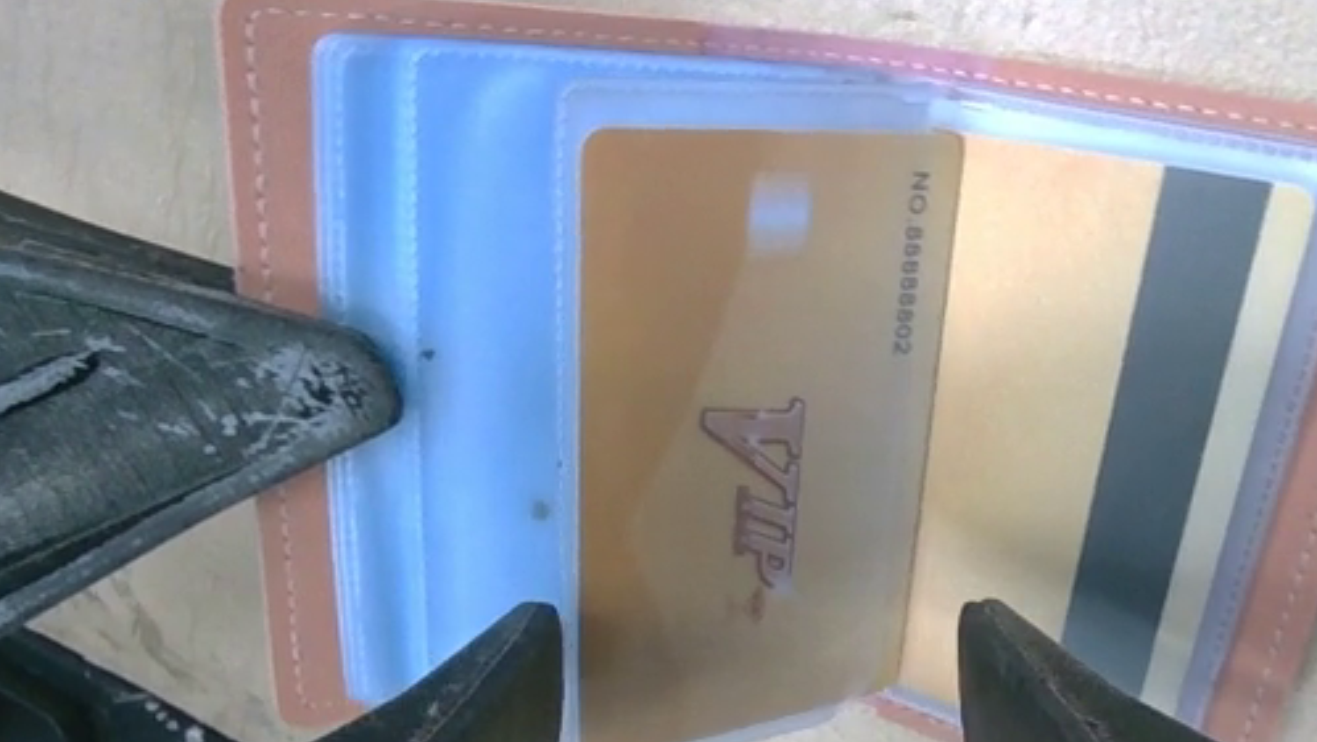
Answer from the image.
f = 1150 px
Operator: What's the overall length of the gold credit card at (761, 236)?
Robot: 83 mm
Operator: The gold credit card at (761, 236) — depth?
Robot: 142 mm
